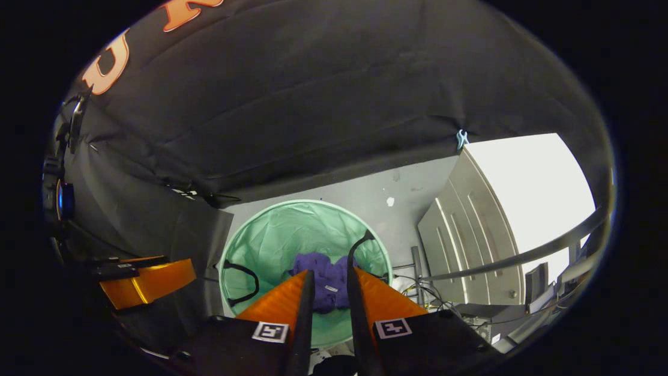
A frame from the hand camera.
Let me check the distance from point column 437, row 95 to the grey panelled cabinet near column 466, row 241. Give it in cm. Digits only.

67.4

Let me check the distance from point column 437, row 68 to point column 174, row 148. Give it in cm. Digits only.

112.8

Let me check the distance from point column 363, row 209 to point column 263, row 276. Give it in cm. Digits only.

63.9

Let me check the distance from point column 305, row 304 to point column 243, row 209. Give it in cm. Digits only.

115.5

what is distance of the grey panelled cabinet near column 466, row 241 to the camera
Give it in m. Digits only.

0.395

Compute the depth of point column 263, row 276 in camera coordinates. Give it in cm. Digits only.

49.0

